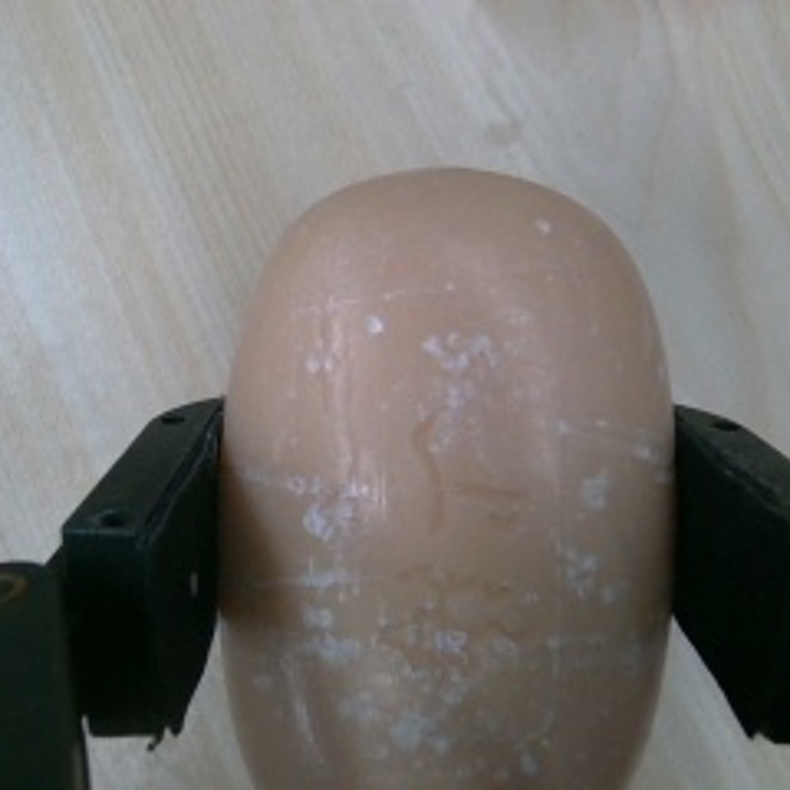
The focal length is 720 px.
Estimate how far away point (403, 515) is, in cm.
7.2
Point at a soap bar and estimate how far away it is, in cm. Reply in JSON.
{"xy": [449, 462], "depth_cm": 7.2}
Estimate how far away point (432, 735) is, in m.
0.071
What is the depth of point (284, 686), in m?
0.076
